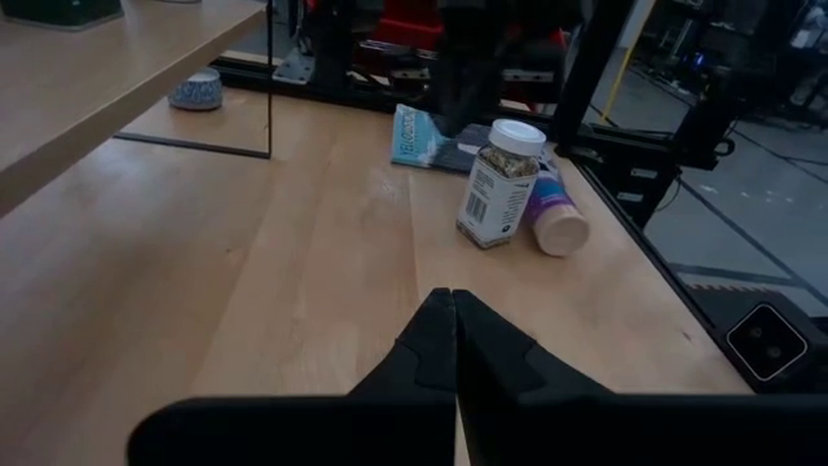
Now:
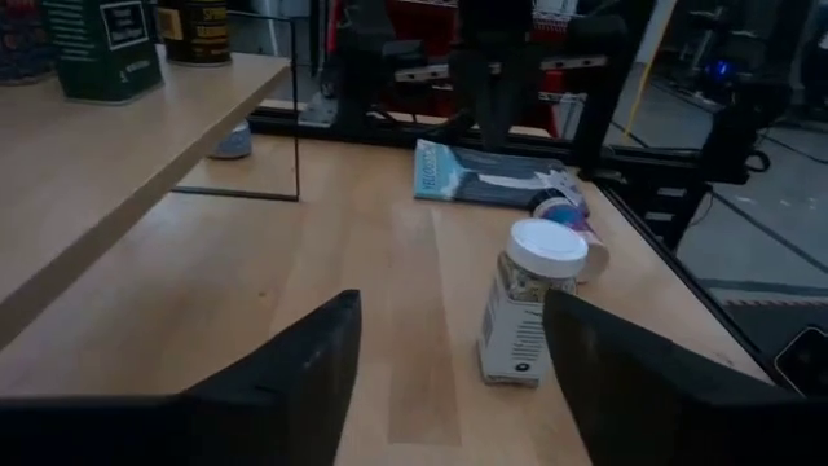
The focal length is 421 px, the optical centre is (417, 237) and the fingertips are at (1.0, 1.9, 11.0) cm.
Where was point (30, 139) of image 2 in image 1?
out of view
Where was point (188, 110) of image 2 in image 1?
[150, 43]
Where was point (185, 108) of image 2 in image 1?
[147, 40]
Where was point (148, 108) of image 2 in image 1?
[104, 37]
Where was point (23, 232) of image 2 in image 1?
out of view
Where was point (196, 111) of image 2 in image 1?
[159, 45]
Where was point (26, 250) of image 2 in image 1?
out of view
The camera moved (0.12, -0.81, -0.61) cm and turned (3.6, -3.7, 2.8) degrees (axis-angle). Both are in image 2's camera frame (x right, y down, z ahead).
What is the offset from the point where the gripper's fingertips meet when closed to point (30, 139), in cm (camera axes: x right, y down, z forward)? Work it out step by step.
Same point in image 1: out of view, so can't triangulate
Depth ≈ 18.1 cm
Right of the camera ≈ -16.9 cm
Down from the camera ≈ -4.3 cm
Offset = (right, down, depth) - fingertips = (-16.9, -4.3, 18.1) - (1.0, 1.9, 11.0) = (-17.9, -6.2, 7.1) cm
Between the fingers? no
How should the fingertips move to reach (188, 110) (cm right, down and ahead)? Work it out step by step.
Same point in image 1: (150, 43)
Lens distortion: small
Without the rotation = (150, 43) rotated by (-3.6, 3.7, -2.8) degrees = (185, 92)
Parallax in y = 92 - 110 = -18 px
Pixels from centre = 92 - 237 = -145 px
Depth = (focal length · move down - pixels from centre · move ahead) / parallax = (421 · (-0.81) - (-145) · (-0.61)) / (-18) = (-341.01 - 88.45) / (-18) = -429.46 / (-18) = 23.9 cm
Right of the camera ≈ -13.2 cm
Down from the camera ≈ -7.3 cm
Offset = (right, down, depth) - fingertips = (-13.2, -7.3, 23.9) - (1.0, 1.9, 11.0) = (-14.2, -9.2, 12.9) cm
Between the fingers? no
